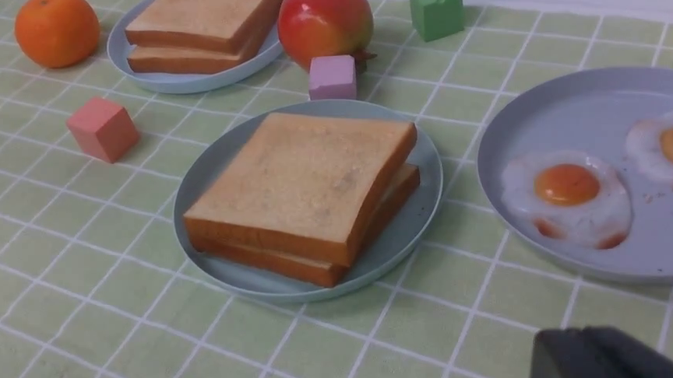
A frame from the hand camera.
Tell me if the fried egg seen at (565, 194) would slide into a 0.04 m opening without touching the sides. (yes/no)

No

